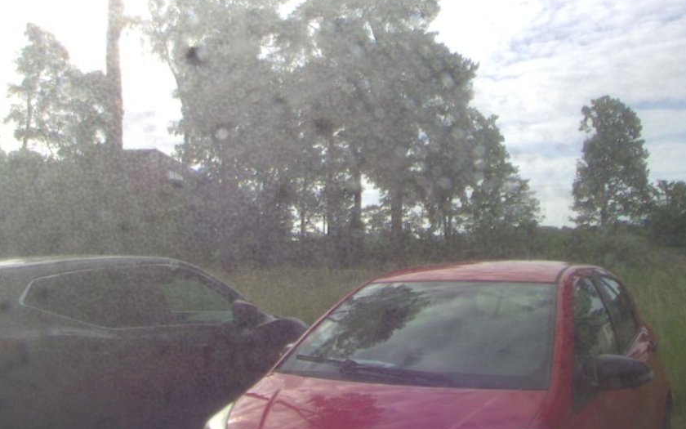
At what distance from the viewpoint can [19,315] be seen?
412 cm

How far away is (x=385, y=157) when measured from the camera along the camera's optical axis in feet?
190

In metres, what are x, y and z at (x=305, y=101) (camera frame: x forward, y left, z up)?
(50.55, 2.46, 6.77)

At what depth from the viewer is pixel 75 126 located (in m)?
67.3

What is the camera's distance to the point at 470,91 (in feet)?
158

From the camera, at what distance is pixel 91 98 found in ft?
219

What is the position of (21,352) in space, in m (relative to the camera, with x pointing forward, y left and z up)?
(3.96, 1.64, -0.67)

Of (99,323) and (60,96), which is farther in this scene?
(60,96)

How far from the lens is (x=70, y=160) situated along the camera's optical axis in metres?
67.8

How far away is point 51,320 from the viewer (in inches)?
167

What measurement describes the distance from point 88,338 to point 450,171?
45.0 meters

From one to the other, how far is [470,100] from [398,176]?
6.19m

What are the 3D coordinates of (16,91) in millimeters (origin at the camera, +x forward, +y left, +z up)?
(70359, 29195, 10520)

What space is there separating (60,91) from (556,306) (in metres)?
70.2

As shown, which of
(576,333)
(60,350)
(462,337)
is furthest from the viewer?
(462,337)

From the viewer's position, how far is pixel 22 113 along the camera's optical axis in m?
68.2

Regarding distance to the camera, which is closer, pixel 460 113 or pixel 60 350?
pixel 60 350

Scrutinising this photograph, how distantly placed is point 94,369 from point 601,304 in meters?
2.84

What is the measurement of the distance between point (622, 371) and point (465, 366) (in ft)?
4.61

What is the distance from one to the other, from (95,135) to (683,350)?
6718cm

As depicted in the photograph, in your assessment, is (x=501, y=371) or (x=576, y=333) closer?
(x=576, y=333)

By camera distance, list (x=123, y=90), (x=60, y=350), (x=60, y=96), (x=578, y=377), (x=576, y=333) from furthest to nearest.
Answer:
(x=60, y=96), (x=123, y=90), (x=60, y=350), (x=576, y=333), (x=578, y=377)

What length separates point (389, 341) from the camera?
16.7 feet
